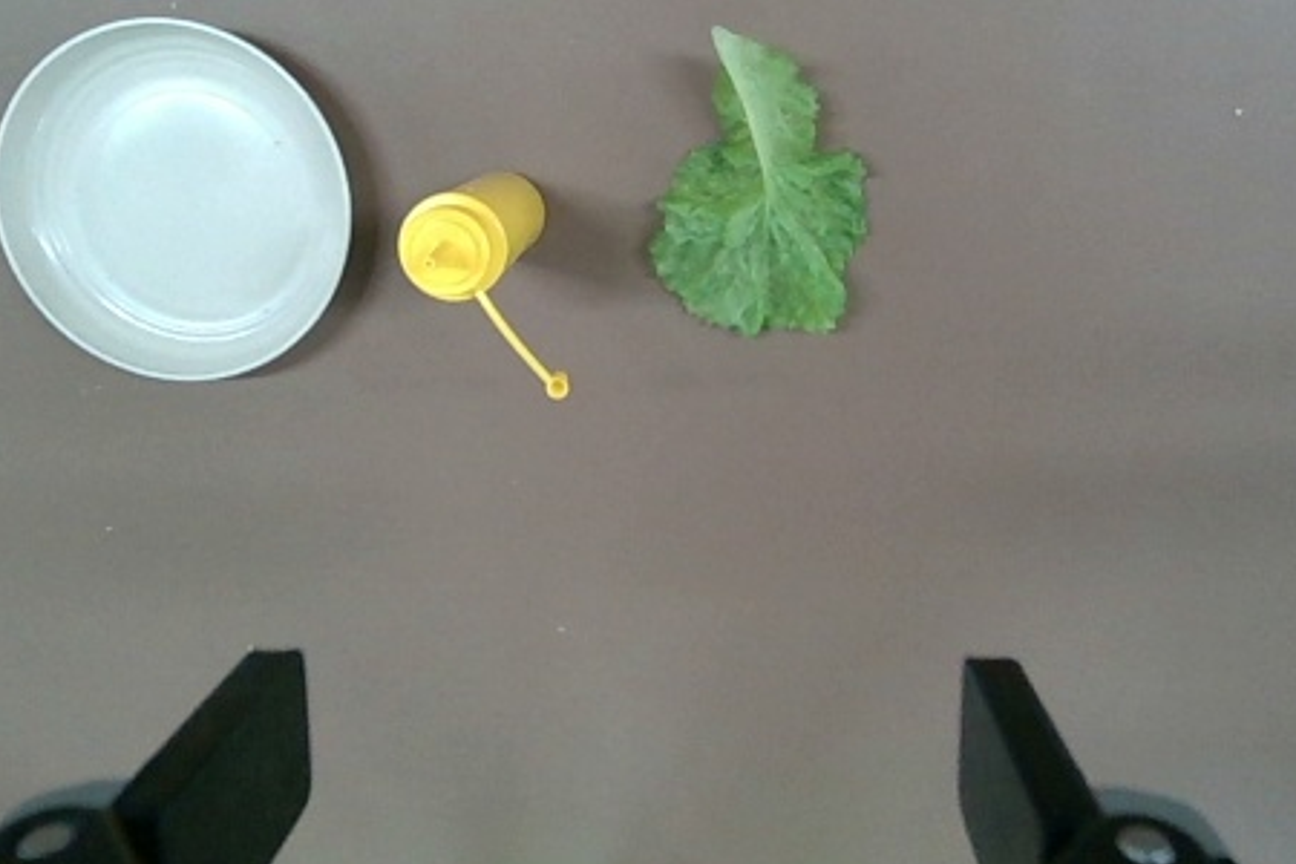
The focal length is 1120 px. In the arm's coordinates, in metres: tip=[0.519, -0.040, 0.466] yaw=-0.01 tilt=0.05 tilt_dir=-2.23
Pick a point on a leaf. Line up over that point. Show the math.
Leaf: at (758, 237)
Where the gripper would land: (717, 255)
Offset right in the image ~ 0.023 m
Offset up in the image ~ 0.010 m
Image right, in the arm's axes = (cos(yaw), sin(yaw)) = (cos(-0.01), sin(-0.01)) = (1.000, -0.010)
Image up, in the arm's axes = (-sin(yaw), cos(yaw)) = (0.010, 1.000)
Move = offset right * image right + offset up * image up = 0.023 * (1.000, -0.010) + 0.010 * (0.010, 1.000) = (0.023, 0.010) m
Target = tip + move = (0.519, -0.040) + (0.023, 0.010) = (0.542, -0.030) m
Length of the move = sqrt(0.023**2 + 0.010**2) = 0.025 m
Lined up before the move (within 0.02 m)? 0.025 >= 0.02, so no
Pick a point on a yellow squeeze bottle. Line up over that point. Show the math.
Yellow squeeze bottle: at (465, 237)
Where the gripper would land: (717, 255)
Offset right in the image ~ -0.104 m
Offset up in the image ~ 0.028 m
Image right, in the arm's axes = (cos(yaw), sin(yaw)) = (cos(-0.01), sin(-0.01)) = (1.000, -0.010)
Image up, in the arm's axes = (-sin(yaw), cos(yaw)) = (0.010, 1.000)
Move = offset right * image right + offset up * image up = -0.104 * (1.000, -0.010) + 0.028 * (0.010, 1.000) = (-0.104, 0.029) m
Target = tip + move = (0.519, -0.040) + (-0.104, 0.029) = (0.415, -0.011) m
Length of the move = sqrt((-0.104)**2 + 0.029**2) = 0.108 m
Lined up before the move (within 0.02 m)? 0.108 >= 0.02, so no
